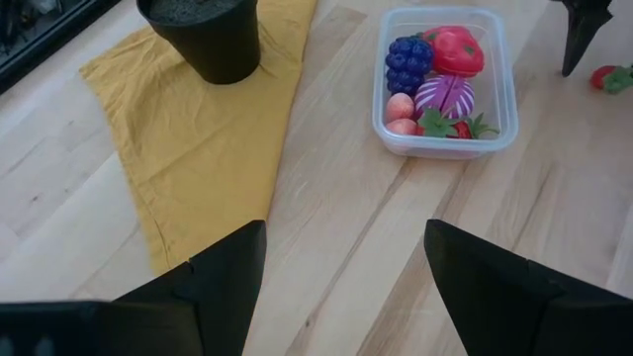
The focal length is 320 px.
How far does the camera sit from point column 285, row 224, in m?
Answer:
I'd say 0.30 meters.
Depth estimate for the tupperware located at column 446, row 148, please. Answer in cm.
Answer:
27 centimeters, roughly.
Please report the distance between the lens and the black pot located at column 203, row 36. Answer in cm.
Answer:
It's about 30 centimeters away.
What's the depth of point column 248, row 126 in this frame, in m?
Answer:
The camera is 0.35 meters from point column 248, row 126.
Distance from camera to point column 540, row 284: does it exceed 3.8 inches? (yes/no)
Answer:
No.
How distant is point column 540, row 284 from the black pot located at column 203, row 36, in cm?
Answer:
Roughly 33 centimeters in a straight line.
